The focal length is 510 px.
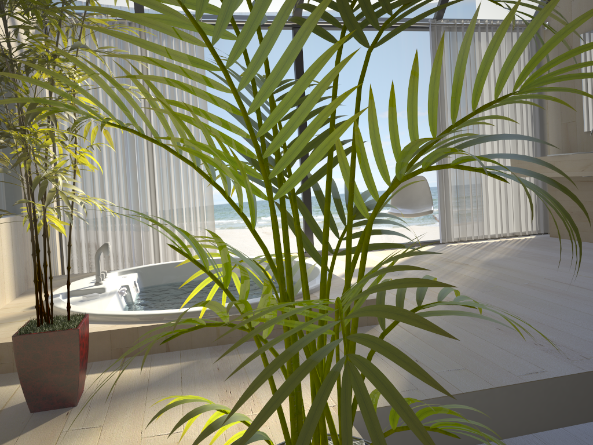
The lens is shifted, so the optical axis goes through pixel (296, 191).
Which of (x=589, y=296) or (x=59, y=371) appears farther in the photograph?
(x=589, y=296)

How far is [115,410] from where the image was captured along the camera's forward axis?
1.66 meters

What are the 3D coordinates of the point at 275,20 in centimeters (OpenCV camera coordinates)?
(-2, -20, 60)

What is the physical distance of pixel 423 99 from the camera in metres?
14.9

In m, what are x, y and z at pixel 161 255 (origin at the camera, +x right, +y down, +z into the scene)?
(-1.11, 0.53, 4.24)

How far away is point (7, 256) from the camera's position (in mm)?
2829

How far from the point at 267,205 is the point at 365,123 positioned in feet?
12.3

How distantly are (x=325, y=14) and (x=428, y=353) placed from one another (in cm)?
153

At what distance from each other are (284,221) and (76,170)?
1.48m

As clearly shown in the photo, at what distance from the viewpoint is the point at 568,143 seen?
4.84 metres

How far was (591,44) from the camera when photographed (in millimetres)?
708

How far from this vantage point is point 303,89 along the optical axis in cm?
65

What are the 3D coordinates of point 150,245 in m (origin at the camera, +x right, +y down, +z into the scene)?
(-1.19, 0.44, 4.18)

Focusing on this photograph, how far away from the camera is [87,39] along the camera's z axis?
4056 millimetres

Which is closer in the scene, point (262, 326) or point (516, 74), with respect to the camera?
point (262, 326)

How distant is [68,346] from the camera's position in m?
1.67

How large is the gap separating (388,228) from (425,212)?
440 inches

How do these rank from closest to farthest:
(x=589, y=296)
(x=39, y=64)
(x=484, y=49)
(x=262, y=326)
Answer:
(x=262, y=326)
(x=39, y=64)
(x=589, y=296)
(x=484, y=49)

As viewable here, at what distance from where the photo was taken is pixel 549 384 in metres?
1.70

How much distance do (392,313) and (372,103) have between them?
0.34 metres

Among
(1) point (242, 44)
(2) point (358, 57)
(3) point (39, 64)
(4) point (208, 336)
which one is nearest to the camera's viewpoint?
(1) point (242, 44)

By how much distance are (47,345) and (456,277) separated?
2543 mm

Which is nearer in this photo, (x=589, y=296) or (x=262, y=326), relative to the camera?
(x=262, y=326)
